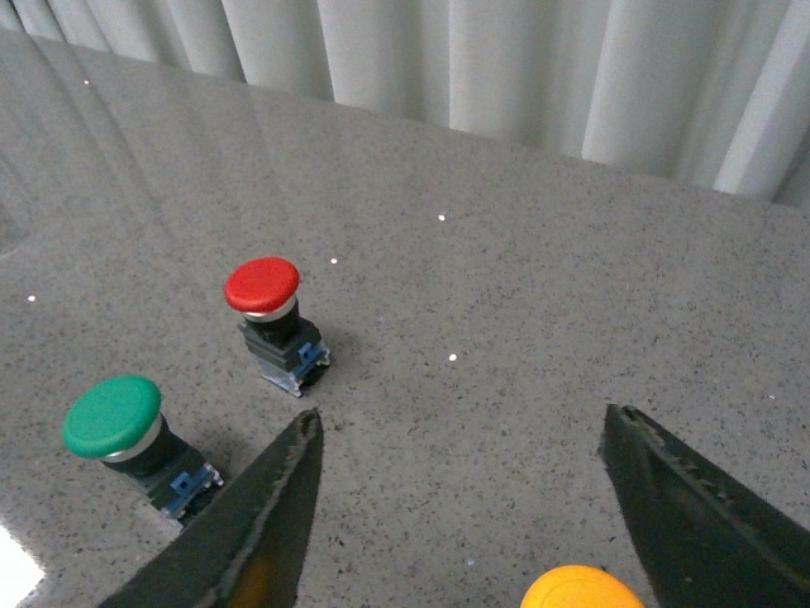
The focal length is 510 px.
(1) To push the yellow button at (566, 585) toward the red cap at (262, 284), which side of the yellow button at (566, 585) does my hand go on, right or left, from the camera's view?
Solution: right
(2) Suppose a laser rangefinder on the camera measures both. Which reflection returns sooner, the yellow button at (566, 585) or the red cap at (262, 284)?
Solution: the yellow button
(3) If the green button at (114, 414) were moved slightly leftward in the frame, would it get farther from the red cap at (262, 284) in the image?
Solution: yes
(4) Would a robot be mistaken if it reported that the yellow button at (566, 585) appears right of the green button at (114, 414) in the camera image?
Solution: no
